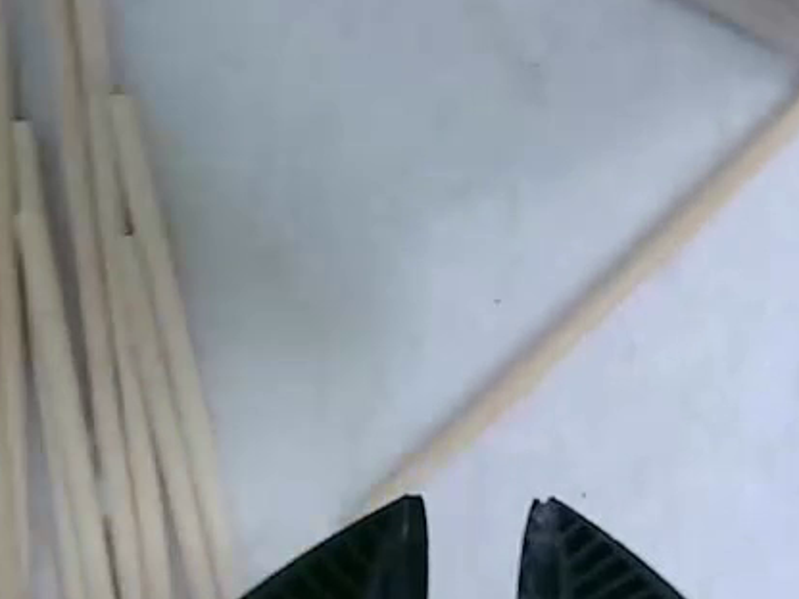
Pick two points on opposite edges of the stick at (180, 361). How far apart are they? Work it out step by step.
True size ≈ 10.1 cm
Edges: (119, 94), (232, 583)
Size in the image = √((232 − 119)² + (583 − 94)²) = 502 px
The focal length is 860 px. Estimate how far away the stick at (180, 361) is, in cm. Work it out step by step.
Distance from the camera = focal length × true size / size in the image = 860 × 10.1 / 502 = 17.3 cm
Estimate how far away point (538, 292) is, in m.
0.18
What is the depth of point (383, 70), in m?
0.17
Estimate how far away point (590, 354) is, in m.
0.18
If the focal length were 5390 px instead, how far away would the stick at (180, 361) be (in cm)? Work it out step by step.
Distance from the camera = focal length × true size / size in the image = 5390 × 10.1 / 502 = 108.4 cm
